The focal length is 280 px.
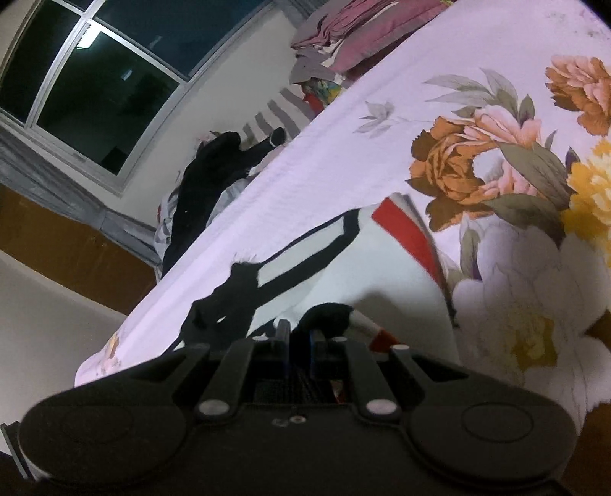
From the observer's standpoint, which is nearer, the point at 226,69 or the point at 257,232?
the point at 257,232

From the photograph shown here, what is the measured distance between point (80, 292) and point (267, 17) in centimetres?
261.8

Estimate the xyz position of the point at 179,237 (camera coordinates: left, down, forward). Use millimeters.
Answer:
(511, -100, 1131)

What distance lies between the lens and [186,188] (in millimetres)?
1135

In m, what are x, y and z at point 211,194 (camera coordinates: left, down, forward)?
(0.334, -0.252, 1.025)

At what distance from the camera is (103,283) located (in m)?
2.028

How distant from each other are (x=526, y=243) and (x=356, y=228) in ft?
0.431

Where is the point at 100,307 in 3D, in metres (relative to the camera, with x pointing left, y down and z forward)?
(1.933, 0.453, 2.238)

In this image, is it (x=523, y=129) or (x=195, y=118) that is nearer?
(x=523, y=129)

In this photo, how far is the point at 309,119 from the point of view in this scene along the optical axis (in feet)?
3.377

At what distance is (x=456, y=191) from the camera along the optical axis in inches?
7.23

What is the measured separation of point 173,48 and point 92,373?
1.674m

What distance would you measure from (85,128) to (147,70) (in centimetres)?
56.3

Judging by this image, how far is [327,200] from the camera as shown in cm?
27.9

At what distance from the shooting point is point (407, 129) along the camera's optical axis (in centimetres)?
24.1

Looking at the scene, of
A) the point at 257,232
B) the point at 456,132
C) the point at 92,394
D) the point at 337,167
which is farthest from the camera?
the point at 257,232

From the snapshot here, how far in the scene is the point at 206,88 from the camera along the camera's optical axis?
1375mm

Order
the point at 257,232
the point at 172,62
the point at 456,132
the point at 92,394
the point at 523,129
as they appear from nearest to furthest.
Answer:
1. the point at 92,394
2. the point at 523,129
3. the point at 456,132
4. the point at 257,232
5. the point at 172,62

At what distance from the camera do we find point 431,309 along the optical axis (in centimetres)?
15.6

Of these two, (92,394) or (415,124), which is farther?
(415,124)

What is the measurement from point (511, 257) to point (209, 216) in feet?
3.243

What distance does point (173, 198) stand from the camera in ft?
3.954

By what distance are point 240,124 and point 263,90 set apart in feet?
0.834
